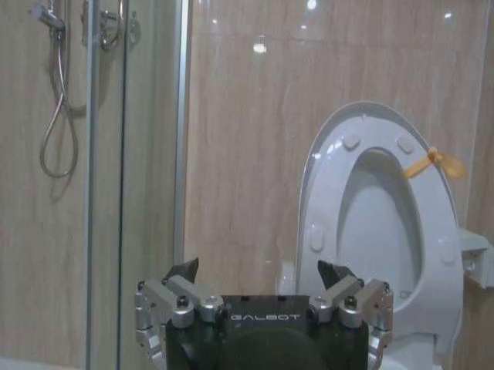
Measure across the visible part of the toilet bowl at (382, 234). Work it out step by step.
Real span: about 37.0 cm
Edge pixels: (299, 233), (457, 236)
Apparent span = sqrt((457 - 299)^2 + (236 - 233)^2) = 158 px
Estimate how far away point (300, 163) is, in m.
0.966
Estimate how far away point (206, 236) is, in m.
1.019
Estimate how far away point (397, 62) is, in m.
0.931
